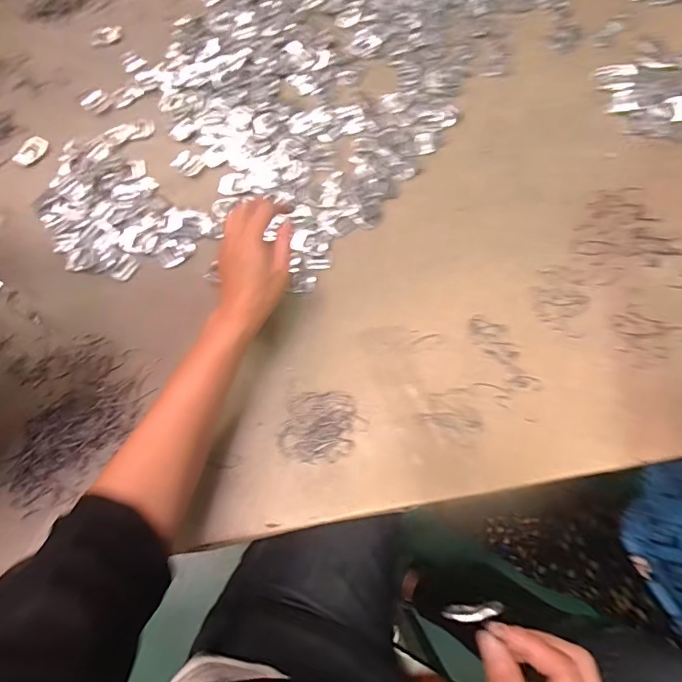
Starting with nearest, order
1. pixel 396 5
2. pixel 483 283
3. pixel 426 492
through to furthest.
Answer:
pixel 426 492, pixel 483 283, pixel 396 5

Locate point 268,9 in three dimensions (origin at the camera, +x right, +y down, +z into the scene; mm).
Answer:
(-112, -506, 660)

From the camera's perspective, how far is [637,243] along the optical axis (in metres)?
0.55

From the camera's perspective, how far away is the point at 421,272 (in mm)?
532

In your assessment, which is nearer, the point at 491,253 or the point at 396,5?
the point at 491,253

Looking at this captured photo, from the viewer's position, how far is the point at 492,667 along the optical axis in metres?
0.30

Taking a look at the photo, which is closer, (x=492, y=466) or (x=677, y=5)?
(x=492, y=466)

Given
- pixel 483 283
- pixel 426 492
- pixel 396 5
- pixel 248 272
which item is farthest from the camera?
pixel 396 5

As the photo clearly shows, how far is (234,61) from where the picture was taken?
609 millimetres

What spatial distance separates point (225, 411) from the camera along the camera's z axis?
0.45m

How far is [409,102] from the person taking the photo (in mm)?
607

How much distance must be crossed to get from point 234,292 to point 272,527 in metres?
0.22

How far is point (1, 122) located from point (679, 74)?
908 millimetres

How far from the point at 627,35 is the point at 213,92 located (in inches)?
23.85

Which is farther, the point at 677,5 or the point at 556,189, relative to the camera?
the point at 677,5

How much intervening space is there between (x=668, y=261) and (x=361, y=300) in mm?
348

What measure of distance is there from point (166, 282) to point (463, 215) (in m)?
0.36

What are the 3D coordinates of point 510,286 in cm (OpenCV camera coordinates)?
(18.8, -6.3, 53.4)

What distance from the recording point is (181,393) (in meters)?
0.36

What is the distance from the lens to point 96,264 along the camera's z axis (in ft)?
1.63

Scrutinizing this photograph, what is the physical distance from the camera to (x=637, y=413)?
491 millimetres

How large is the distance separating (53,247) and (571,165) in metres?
0.64

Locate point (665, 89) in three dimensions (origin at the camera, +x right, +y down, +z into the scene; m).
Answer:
(0.414, -0.327, 0.622)
